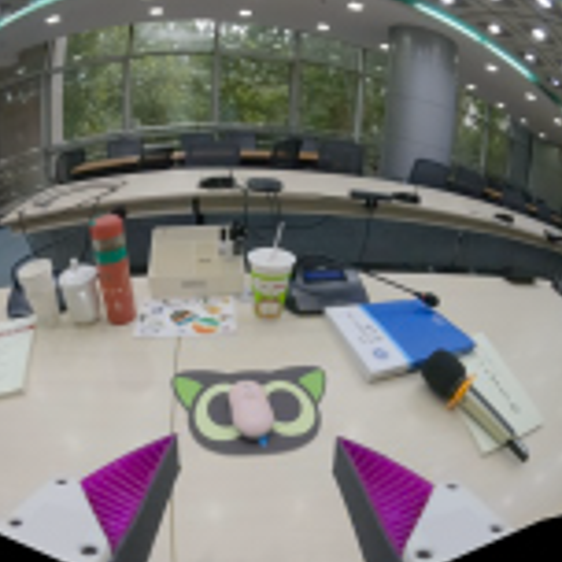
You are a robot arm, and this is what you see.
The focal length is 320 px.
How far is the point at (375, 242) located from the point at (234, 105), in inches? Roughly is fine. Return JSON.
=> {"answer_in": 151}
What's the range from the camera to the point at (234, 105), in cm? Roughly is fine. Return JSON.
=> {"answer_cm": 470}
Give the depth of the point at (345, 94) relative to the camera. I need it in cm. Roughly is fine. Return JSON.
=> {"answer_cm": 503}
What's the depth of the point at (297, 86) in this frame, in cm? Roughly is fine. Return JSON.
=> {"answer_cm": 479}
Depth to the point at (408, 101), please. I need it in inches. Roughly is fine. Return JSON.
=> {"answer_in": 136}
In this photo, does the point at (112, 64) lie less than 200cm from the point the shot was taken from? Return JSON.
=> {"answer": false}
